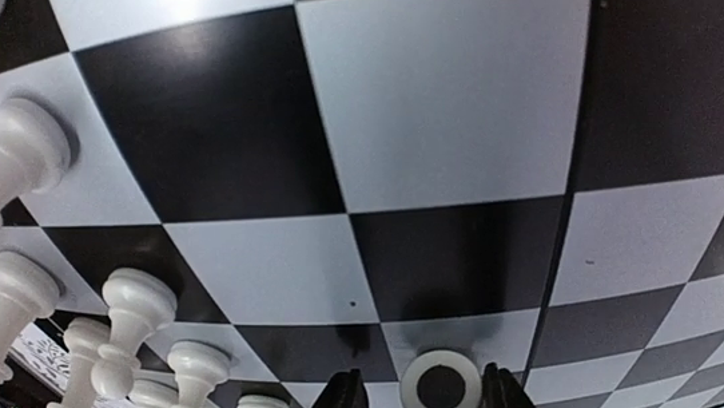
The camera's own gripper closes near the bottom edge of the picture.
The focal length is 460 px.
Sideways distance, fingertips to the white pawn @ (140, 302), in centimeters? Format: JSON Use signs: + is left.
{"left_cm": 5.3}
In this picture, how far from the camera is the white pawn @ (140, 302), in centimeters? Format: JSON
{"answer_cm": 7.3}
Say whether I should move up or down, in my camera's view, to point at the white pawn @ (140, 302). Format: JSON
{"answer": "up"}
